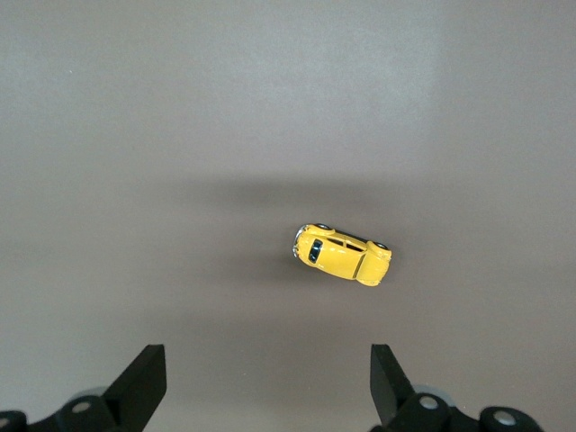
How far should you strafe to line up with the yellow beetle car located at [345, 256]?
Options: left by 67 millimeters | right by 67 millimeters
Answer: right by 67 millimeters
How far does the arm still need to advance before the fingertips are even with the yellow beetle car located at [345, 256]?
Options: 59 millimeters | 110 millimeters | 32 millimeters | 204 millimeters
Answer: 204 millimeters
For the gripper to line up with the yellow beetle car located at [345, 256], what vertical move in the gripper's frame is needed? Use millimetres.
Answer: Up by 6 millimeters
